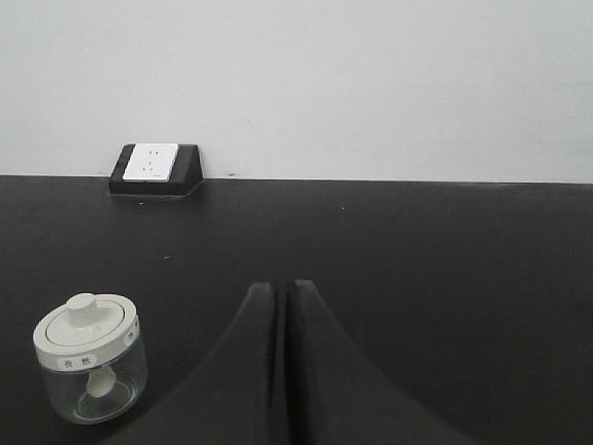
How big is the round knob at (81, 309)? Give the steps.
Physical size ≈ 2.5 cm
Edges: (78, 295), (86, 326)
Size in the image = √((86 − 78)² + (326 − 295)²) = 32 px
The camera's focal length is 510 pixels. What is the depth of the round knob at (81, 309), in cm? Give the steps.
Depth = focal length × physical size / size in the image = 510 × 2.5 / 32 = 39.8 cm
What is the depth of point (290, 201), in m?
0.843
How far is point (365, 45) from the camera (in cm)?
82.8
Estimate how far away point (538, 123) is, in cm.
83.2
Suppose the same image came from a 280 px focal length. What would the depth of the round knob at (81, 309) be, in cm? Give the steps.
Depth = focal length × physical size / size in the image = 280 × 2.5 / 32 = 21.9 cm
